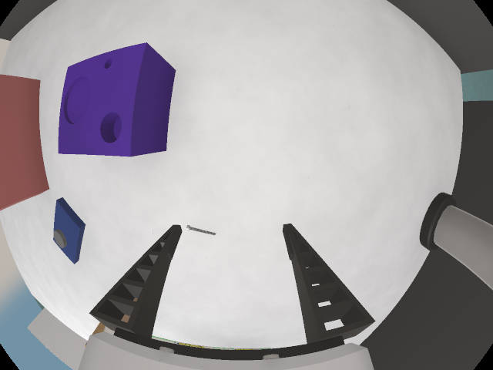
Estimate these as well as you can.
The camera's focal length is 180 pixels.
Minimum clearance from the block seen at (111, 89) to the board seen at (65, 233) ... 10.1 cm
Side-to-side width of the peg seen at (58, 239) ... 2.7 cm
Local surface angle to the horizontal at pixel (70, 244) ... 2°
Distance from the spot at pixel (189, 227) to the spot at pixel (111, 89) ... 12.8 cm
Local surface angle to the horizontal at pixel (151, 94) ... 90°
